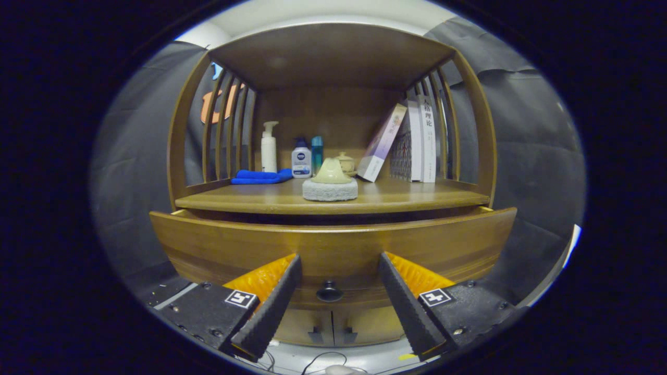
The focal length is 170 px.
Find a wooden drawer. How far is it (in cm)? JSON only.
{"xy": [216, 249], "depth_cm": 13.4}
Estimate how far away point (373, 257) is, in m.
0.14
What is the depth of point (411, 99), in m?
0.35
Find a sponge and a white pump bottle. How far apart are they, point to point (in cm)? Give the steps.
Sponge: pixel (318, 191), depth ≈ 20.7 cm
White pump bottle: pixel (269, 165), depth ≈ 44.5 cm
Offset in the image plane ≈ 19.0 cm
Depth offset = 44.5 − 20.7 = 23.8 cm
Total distance = √(offset in the image plane² + depth offset²) = √(19.0² + 23.8²) = 30.5 cm
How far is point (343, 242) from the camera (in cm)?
13.6
